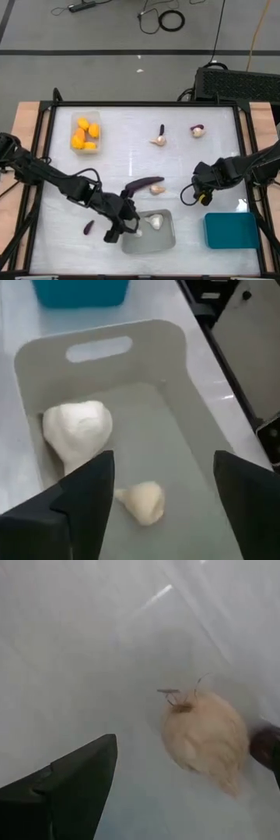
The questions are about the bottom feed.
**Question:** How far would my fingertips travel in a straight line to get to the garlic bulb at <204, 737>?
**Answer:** About 6 mm

